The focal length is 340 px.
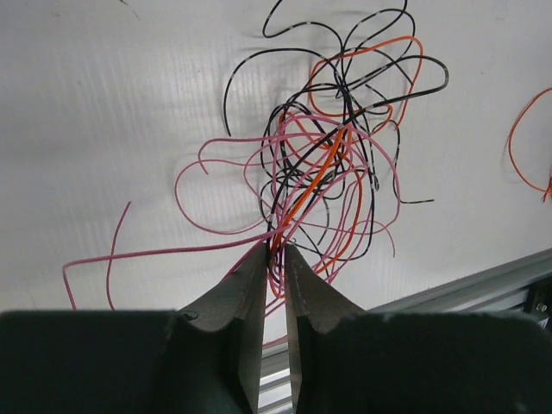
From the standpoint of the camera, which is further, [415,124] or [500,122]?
[500,122]

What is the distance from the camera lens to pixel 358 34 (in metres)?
0.234

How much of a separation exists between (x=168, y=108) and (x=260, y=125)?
62 mm

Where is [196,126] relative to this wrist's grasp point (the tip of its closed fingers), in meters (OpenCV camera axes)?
(-0.046, -0.075, 0.069)

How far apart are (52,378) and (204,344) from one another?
19 millimetres

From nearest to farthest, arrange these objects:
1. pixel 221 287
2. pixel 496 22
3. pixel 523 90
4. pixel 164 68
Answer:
pixel 221 287 → pixel 164 68 → pixel 496 22 → pixel 523 90

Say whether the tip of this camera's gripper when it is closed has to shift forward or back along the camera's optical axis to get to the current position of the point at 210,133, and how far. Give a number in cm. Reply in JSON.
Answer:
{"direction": "forward", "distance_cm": 7.3}

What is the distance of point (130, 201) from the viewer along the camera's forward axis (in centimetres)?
22.0

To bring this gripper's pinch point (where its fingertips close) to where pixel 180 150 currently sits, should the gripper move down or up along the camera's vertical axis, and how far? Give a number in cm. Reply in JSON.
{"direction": "up", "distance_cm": 6.0}

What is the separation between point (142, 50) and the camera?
0.192 meters

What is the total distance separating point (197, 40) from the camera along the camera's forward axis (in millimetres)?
200

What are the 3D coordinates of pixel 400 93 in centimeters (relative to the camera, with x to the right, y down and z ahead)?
(10.7, -9.8, 26.5)

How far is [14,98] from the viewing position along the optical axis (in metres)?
0.179

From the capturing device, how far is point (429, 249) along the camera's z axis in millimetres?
346

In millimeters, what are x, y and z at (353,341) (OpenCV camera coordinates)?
(10, 15, 39)

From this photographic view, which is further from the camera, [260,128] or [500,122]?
[500,122]

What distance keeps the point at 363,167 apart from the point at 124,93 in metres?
0.185

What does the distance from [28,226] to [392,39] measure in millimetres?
280

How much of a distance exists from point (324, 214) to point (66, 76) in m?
0.200

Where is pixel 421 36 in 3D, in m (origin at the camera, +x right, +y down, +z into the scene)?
(0.119, -0.139, 0.253)

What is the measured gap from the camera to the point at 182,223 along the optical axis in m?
0.239

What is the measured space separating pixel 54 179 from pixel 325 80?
189 millimetres

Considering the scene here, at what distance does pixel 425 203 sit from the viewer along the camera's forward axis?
0.319 m

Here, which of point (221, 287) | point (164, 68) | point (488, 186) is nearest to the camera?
point (221, 287)

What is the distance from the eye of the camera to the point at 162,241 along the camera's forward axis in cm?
23.8

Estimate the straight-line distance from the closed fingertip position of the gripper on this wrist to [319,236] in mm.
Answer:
145
